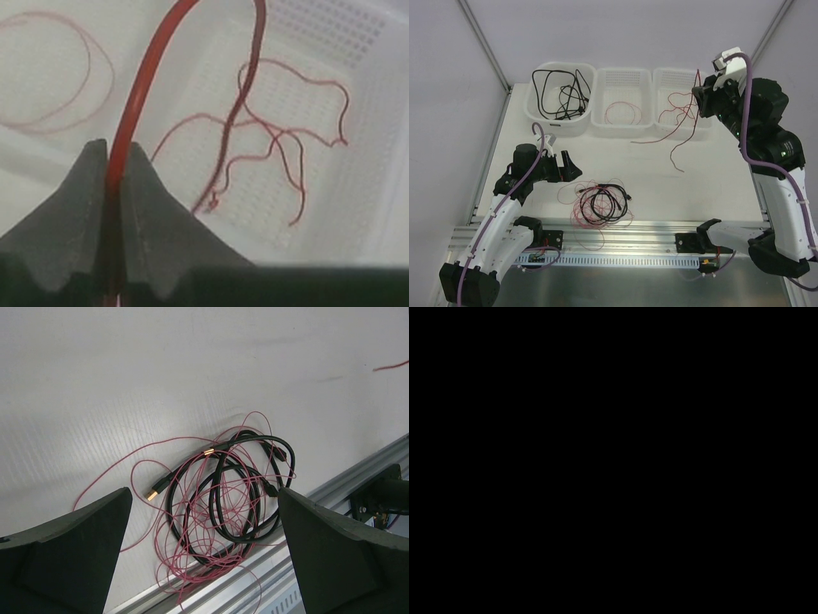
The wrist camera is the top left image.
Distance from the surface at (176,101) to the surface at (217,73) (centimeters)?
7.0 centimeters.
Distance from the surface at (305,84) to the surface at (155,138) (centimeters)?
21.3 centimeters.
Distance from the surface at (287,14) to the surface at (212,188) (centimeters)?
24.8 centimeters.
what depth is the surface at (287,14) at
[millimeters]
752 millimeters.
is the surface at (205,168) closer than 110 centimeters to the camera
Yes.
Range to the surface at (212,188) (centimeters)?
66.4 centimeters.
